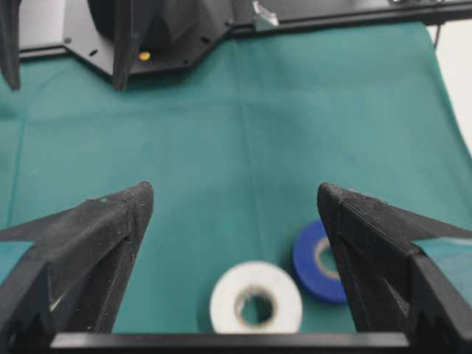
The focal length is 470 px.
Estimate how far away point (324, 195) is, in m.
0.16
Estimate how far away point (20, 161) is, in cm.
49.7
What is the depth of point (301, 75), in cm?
54.9
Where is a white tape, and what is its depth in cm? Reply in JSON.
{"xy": [253, 278], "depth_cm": 40.6}
